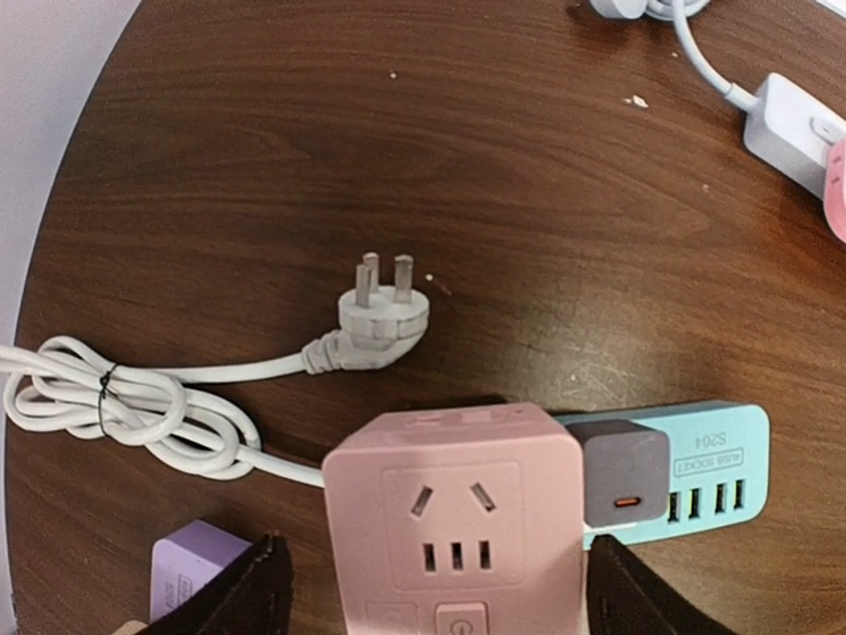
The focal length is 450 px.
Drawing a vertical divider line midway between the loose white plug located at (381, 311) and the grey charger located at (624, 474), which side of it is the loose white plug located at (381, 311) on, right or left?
left

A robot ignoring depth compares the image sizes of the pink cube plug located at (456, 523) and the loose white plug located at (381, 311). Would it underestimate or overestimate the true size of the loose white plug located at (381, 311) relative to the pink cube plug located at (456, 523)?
underestimate

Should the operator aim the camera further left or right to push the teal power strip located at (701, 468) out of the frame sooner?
left

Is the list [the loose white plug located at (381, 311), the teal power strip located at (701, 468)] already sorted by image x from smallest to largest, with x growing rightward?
yes

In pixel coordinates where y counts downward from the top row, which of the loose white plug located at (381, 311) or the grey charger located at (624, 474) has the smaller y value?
the loose white plug

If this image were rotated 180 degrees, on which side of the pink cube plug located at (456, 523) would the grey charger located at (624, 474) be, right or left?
left

